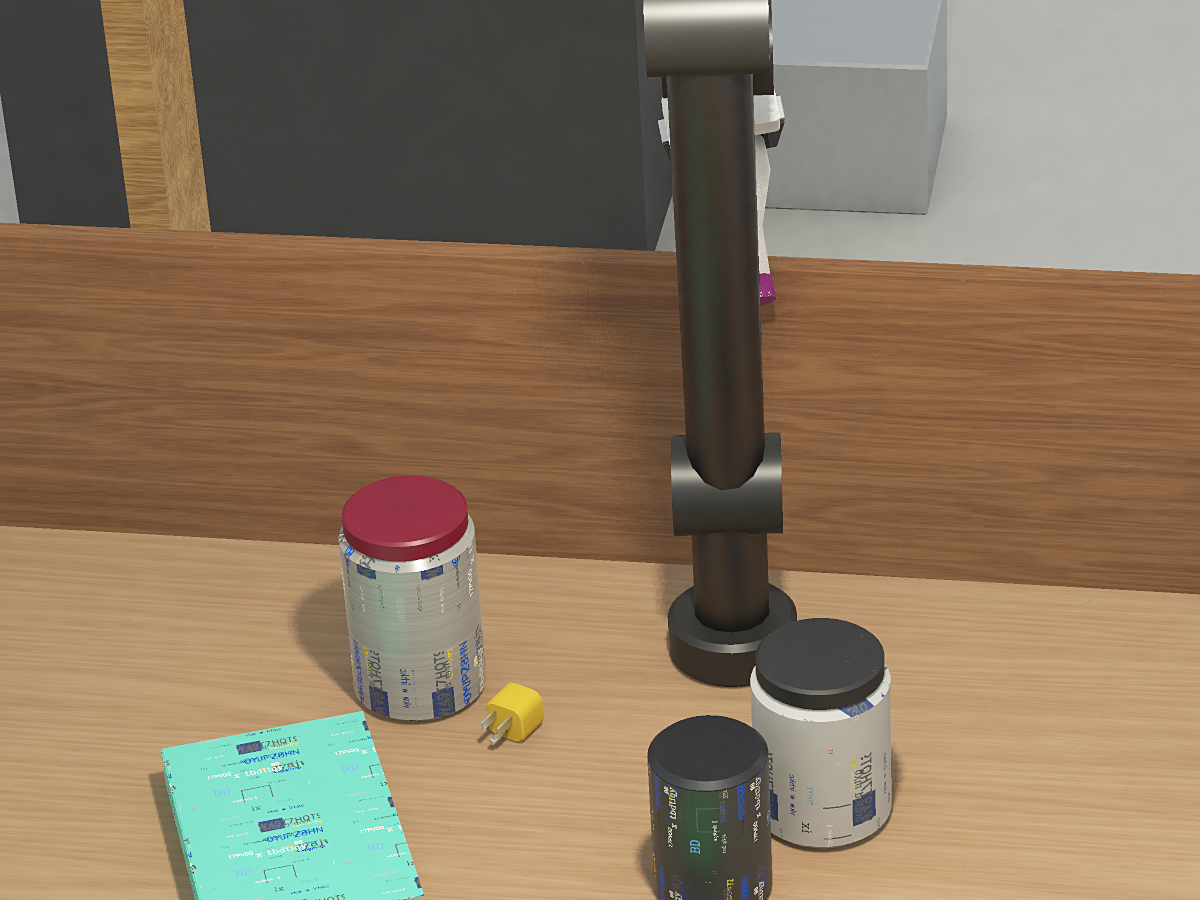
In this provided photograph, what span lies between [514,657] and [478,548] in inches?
12.73

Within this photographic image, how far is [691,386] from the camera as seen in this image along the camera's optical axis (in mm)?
2446

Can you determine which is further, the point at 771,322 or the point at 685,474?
the point at 771,322

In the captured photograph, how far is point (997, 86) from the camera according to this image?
504.7 centimetres

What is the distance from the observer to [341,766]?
247.6cm

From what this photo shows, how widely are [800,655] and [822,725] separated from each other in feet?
0.163

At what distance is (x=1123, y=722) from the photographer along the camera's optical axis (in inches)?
99.32

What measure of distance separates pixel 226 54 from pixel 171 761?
2234mm

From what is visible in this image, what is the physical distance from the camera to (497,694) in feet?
8.322

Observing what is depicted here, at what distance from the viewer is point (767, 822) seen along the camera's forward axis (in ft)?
7.737

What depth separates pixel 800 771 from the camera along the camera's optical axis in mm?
2391

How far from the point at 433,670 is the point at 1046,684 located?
1.343 ft

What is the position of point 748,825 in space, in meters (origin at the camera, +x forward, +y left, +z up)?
(2.338, -0.091, -0.229)

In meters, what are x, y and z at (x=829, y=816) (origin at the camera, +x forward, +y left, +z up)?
(2.407, -0.144, -0.230)

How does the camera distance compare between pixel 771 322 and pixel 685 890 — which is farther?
pixel 771 322

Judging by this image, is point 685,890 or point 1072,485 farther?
point 1072,485

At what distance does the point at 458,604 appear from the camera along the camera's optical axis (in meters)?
2.518
